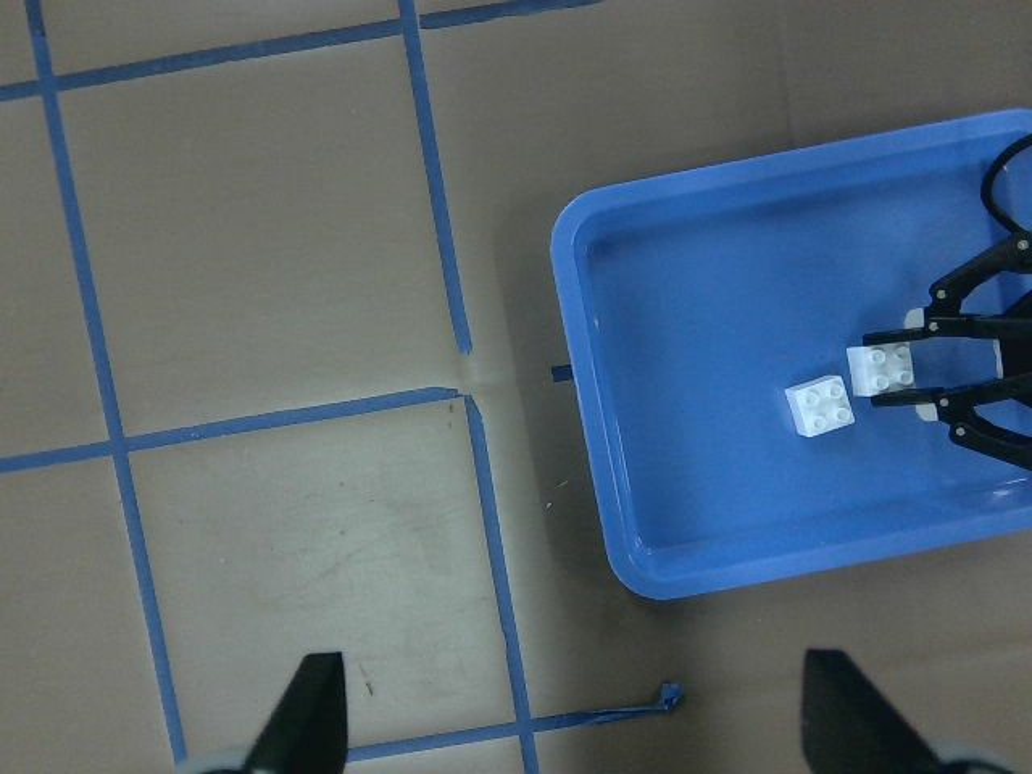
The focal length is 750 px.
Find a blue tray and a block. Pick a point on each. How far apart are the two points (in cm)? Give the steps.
Blue tray: pixel (718, 286), depth ≈ 50.3 cm
Block: pixel (818, 402), depth ≈ 48.9 cm
Difference in the image plane ≈ 9.9 cm
Depth difference = 50.3 - 48.9 = 1.4 cm
Straight-line distance = √(difference in the image plane² + depth difference²) = √(9.9² + 1.4²) = 10.0 cm
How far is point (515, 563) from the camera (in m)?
0.52
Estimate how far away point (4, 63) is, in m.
0.49
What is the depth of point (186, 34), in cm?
48.9
